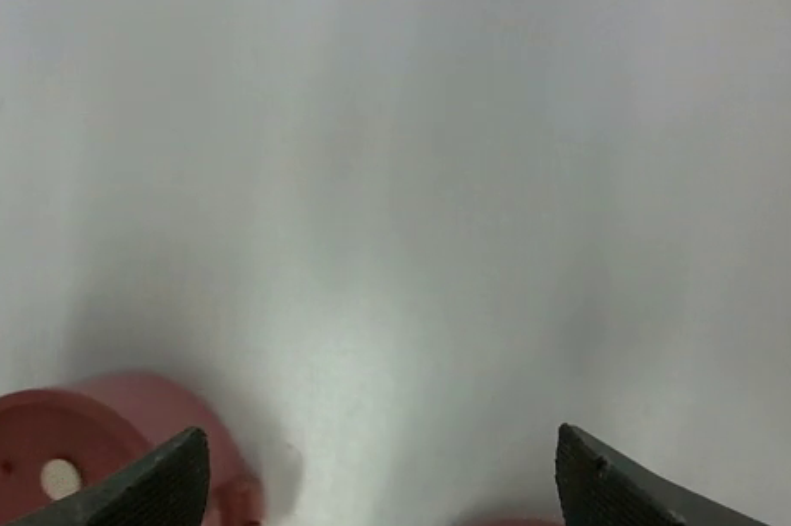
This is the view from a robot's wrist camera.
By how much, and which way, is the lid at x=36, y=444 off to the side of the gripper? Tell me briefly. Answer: Close to 16.7cm to the left.
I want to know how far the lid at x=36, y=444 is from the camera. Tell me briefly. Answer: Maybe 32.4cm.
